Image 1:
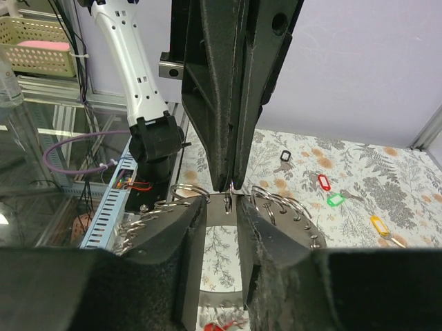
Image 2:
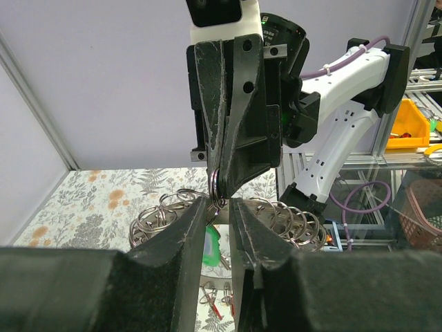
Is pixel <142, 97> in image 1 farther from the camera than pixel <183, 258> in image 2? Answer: yes
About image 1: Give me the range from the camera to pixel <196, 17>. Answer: 14.0 centimeters
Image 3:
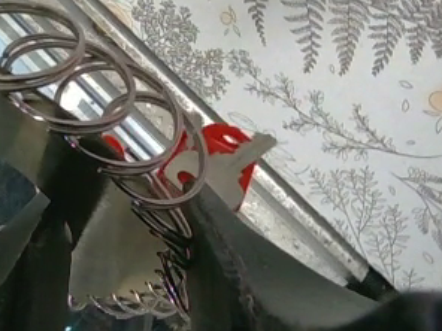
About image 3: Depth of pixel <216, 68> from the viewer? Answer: 36.7 centimeters
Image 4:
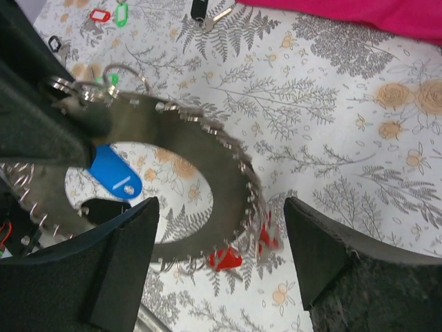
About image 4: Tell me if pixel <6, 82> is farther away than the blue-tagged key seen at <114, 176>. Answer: no
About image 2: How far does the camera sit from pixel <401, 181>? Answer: 77.9 centimeters
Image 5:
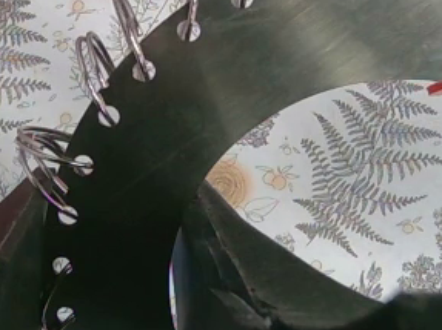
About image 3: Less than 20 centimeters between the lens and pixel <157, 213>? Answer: yes
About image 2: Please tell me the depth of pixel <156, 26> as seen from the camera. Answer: 65.5 centimeters
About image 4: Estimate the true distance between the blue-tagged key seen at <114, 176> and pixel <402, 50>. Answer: 32.4 centimeters
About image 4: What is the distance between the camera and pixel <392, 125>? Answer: 28.1 centimeters
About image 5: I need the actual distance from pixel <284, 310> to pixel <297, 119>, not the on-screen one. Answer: 43.5 centimeters
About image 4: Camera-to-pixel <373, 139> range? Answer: 28.4 centimeters
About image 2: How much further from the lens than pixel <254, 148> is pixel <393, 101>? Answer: 25.4 centimeters
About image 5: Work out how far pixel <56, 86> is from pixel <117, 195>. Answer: 34.7 centimeters
